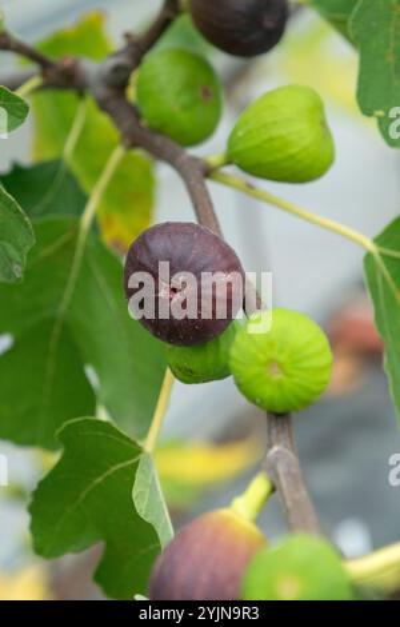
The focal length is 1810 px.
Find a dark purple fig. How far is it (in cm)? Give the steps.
Location: (183, 283)
Opposite edges: (146, 231), (219, 334)
Size in pixels = sqrt((219 - 146)**2 + (334 - 231)**2) = 126 px
Actual size ~ 4.9 cm
Depth = focal length * actual size / size in pixels = 1810 * 4.9 / 126 = 70.4 cm
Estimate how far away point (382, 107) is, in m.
0.807
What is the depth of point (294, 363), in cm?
70.6
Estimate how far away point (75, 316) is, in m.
1.024
